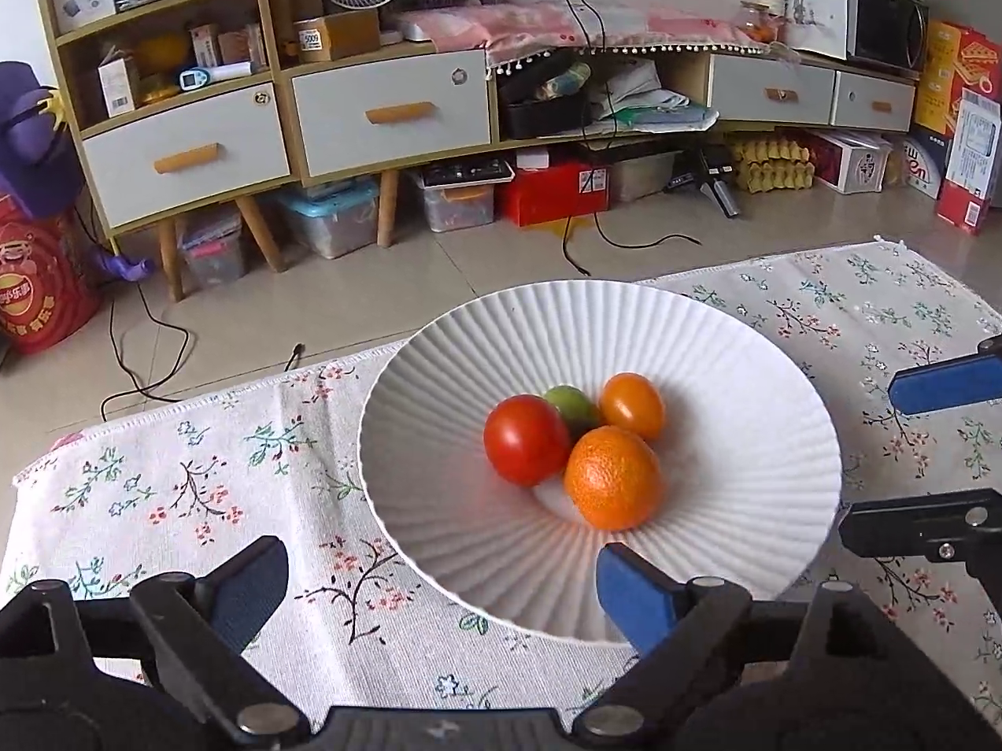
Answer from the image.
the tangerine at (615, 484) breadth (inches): 1.4
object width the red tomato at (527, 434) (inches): 1.3
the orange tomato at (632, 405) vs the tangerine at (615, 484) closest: tangerine
